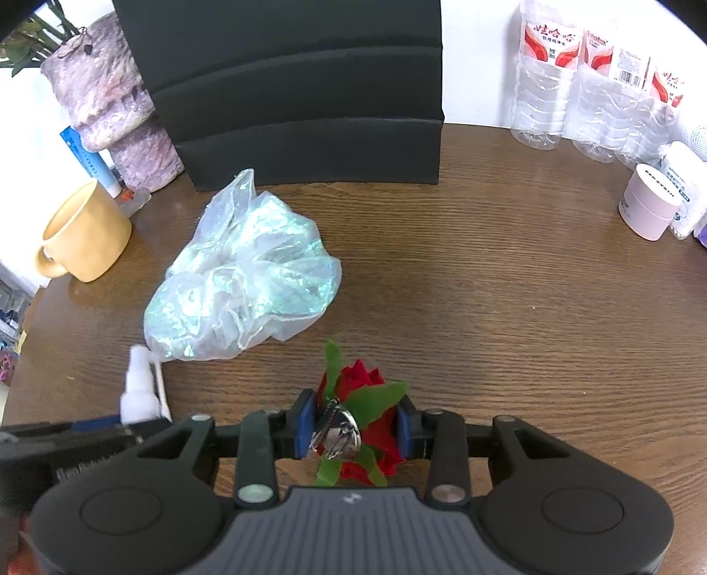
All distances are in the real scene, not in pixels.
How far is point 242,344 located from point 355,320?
0.072 metres

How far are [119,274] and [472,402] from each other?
336mm

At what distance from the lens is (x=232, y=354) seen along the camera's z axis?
192 mm

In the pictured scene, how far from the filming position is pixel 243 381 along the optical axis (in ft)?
0.656

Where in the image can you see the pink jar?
[648, 201]

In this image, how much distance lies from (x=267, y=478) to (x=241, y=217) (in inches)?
7.06

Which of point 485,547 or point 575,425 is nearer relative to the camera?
point 485,547

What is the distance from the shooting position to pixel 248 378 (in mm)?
200

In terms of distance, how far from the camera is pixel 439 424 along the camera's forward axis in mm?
88

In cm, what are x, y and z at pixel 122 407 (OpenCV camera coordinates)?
(-15.3, 5.8, 17.2)

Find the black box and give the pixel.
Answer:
(301, 88)

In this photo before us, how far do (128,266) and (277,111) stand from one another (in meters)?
0.211

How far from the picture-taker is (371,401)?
0.115 meters

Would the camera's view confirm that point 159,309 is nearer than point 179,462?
No

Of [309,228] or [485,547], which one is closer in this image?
[485,547]

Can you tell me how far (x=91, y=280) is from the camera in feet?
0.910

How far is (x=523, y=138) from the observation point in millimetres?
280

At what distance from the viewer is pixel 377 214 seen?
0.254 metres

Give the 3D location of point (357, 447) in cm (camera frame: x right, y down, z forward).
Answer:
(0.1, 4.7, 11.4)
